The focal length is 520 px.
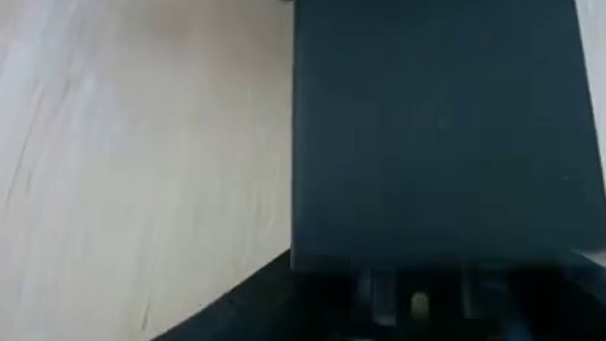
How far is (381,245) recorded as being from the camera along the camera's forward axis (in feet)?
0.247

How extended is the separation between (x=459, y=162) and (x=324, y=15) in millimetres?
33

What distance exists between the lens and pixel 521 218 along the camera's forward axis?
7.5 centimetres

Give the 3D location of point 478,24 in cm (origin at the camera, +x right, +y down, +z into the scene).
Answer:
(3.0, -2.5, 8.4)

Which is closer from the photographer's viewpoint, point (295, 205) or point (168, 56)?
point (295, 205)

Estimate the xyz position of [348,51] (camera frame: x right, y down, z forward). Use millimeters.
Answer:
(8, -20, 84)

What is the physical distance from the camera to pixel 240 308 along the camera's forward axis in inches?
2.81

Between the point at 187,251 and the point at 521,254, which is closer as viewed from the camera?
the point at 521,254

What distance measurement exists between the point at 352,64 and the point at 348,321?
0.143 feet

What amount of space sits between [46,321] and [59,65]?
6.2cm

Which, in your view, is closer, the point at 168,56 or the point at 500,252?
the point at 500,252

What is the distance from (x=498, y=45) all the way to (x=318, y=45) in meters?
0.030

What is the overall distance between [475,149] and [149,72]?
90mm

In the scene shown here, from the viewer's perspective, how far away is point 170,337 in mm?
65

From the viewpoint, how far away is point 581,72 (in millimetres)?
81

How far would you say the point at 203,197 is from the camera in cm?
12.8

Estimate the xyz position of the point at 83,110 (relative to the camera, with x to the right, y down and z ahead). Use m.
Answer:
(-0.053, -0.015, 0.132)

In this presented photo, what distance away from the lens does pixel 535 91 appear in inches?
3.16

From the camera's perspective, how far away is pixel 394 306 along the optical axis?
87 mm

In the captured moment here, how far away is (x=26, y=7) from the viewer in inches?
5.47

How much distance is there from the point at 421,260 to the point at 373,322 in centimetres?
1.9
